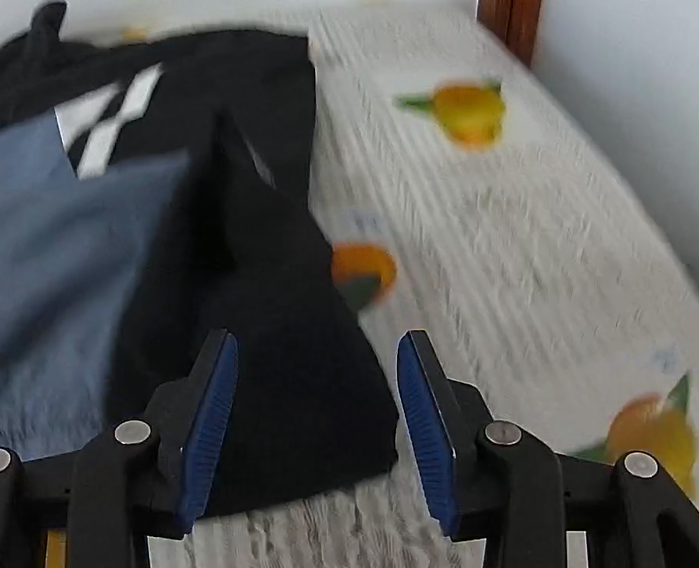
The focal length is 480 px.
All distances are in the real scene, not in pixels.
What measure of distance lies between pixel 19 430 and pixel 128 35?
409 millimetres

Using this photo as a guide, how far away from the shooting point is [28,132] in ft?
0.861

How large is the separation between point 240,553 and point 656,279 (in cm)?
23.8

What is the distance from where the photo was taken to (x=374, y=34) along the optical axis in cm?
37.3

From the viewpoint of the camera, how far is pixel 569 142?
0.932 feet

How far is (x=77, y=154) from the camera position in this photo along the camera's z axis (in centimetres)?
24.1

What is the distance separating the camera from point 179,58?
30.5cm

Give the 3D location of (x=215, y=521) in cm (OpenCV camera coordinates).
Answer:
(-4.9, 9.1, 15.9)

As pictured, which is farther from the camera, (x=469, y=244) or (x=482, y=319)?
(x=469, y=244)

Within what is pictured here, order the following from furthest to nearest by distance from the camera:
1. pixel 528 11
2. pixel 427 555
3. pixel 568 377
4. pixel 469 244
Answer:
pixel 528 11
pixel 469 244
pixel 568 377
pixel 427 555

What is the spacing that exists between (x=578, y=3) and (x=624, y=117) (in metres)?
0.117

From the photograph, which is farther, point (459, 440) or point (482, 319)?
point (482, 319)

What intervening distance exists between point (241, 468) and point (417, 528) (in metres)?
0.068

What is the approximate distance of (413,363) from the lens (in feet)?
0.345

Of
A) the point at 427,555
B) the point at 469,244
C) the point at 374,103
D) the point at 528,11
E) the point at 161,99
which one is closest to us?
the point at 427,555

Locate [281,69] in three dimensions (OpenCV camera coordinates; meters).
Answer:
(-0.045, -0.143, 0.293)

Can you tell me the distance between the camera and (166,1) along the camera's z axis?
0.381 meters

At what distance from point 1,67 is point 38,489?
18.04 inches

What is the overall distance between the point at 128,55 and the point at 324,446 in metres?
0.331

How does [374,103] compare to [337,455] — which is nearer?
[337,455]

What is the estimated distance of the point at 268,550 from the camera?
0.153 meters

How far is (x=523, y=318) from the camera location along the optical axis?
21.1 cm

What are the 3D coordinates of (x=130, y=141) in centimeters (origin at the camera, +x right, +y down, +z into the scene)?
(-12.7, -8.0, 24.5)
